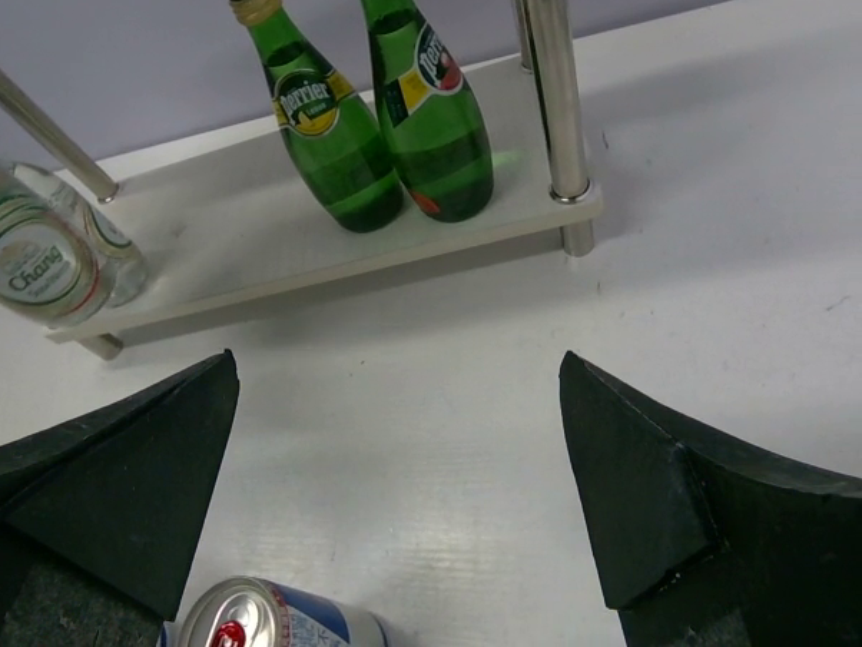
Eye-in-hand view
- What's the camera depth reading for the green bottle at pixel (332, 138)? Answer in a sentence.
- The green bottle at pixel (332, 138) sits about 37.1 centimeters away.
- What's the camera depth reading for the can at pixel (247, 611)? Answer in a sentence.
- The can at pixel (247, 611) sits about 24.2 centimeters away.
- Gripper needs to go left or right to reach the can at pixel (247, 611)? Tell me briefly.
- Left, I think.
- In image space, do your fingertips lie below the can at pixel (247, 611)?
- No.
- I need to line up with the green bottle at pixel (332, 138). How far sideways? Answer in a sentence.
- I'd say 5.1 centimeters left.
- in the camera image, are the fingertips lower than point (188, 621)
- No.
